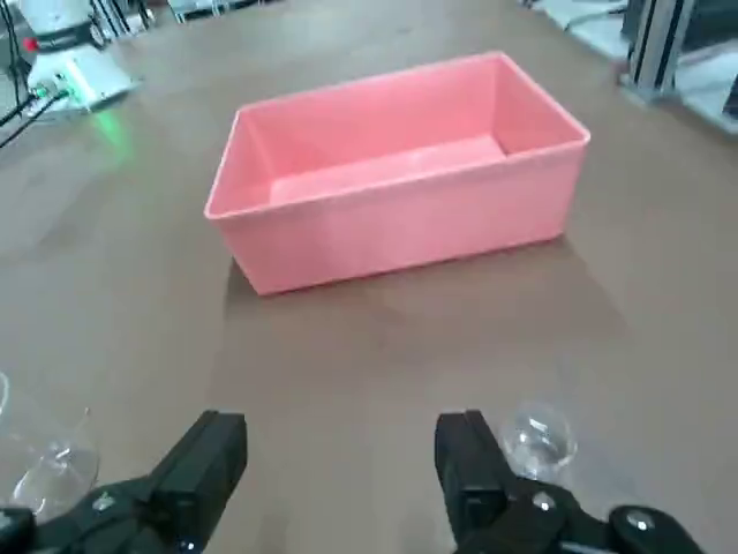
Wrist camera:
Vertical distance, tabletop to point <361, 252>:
34 millimeters
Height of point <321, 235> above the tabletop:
64 millimeters
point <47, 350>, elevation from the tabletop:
0 millimeters
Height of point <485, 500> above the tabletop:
179 millimeters
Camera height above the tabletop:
287 millimeters
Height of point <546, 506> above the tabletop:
186 millimeters
